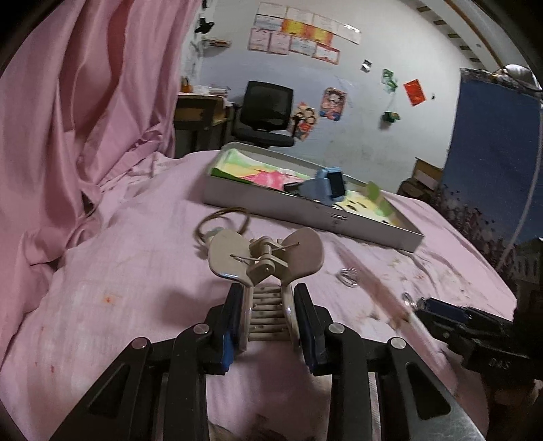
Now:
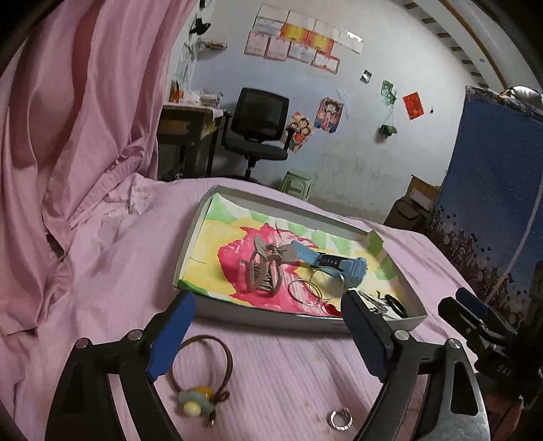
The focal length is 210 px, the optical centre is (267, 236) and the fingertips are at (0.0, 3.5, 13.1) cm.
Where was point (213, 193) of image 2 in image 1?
[230, 148]
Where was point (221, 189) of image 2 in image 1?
[237, 145]
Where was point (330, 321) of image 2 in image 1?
[329, 210]
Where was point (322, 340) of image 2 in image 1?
[326, 232]
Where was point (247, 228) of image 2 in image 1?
[260, 170]
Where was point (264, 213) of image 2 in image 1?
[274, 165]
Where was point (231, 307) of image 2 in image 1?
[247, 189]
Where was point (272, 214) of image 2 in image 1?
[280, 166]
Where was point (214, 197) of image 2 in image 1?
[232, 150]
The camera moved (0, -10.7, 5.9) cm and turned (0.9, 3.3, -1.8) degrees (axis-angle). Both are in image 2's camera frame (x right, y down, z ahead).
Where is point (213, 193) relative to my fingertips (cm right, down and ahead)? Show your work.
Same point in image 1: (230, 148)
Lens distortion: too large to triangulate
Estimated depth: about 34.0 cm
Right of the camera: about -9.2 cm
Down from the camera: about -7.3 cm
From the fingertips = (right, down, depth) - fingertips = (-9.2, -7.3, 34.0) - (0.0, 3.5, 13.1) = (-9.2, -10.8, 20.9) cm
Is that point where the fingertips would close? no
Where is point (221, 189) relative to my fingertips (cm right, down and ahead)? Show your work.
Same point in image 1: (237, 145)
Lens distortion: too large to triangulate
Estimated depth: about 35.7 cm
Right of the camera: about -8.2 cm
Down from the camera: about -8.2 cm
From the fingertips = (right, down, depth) - fingertips = (-8.2, -8.2, 35.7) - (0.0, 3.5, 13.1) = (-8.2, -11.7, 22.6) cm
Is that point where the fingertips would close? no
